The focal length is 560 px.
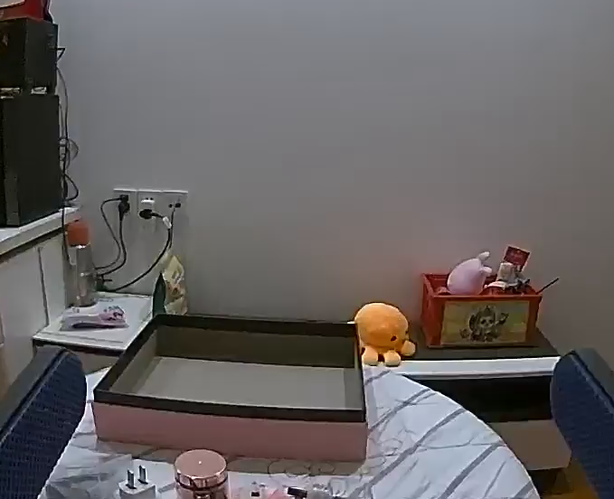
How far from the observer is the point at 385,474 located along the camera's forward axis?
501mm

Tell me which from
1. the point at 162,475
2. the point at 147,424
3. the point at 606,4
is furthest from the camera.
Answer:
the point at 606,4

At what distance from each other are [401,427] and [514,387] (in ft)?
3.04

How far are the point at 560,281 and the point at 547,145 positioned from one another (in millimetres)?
442

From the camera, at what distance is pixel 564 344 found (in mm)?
1729

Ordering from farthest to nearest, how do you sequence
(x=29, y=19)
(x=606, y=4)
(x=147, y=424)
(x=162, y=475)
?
(x=606, y=4)
(x=29, y=19)
(x=147, y=424)
(x=162, y=475)

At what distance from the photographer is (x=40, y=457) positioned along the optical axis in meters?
0.09

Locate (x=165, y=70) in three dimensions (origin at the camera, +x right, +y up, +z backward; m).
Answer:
(-0.433, 0.534, -1.590)

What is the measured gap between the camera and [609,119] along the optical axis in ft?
5.12

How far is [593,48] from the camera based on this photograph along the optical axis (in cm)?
151.1

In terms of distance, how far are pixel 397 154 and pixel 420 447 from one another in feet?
3.89

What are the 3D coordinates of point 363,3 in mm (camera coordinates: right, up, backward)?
(167, 719, -1519)

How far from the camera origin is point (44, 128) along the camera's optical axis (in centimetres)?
148.7

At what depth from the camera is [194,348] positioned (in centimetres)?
74.1

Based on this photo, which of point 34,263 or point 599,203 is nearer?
point 34,263

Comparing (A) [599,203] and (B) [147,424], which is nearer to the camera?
(B) [147,424]

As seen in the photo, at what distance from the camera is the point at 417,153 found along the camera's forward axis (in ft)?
5.30

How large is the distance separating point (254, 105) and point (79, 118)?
0.57 m

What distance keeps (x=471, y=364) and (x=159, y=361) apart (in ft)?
3.13

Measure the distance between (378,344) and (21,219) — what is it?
40.57 inches

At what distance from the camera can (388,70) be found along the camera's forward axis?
1.56 meters

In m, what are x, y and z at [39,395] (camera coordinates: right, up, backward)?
(-0.050, -0.029, -0.095)
